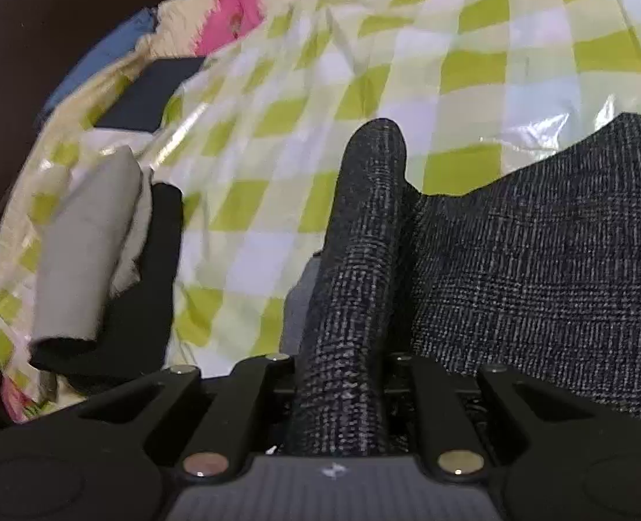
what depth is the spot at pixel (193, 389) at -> 8.4 cm
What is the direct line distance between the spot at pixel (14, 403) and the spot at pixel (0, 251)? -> 28.5 cm
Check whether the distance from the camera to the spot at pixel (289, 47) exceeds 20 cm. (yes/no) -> Yes
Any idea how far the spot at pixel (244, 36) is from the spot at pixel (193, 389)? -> 72.6 cm
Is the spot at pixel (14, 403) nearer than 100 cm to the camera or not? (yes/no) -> Yes
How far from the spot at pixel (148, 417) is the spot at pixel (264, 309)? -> 24.7 cm
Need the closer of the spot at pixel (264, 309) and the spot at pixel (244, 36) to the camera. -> The spot at pixel (264, 309)
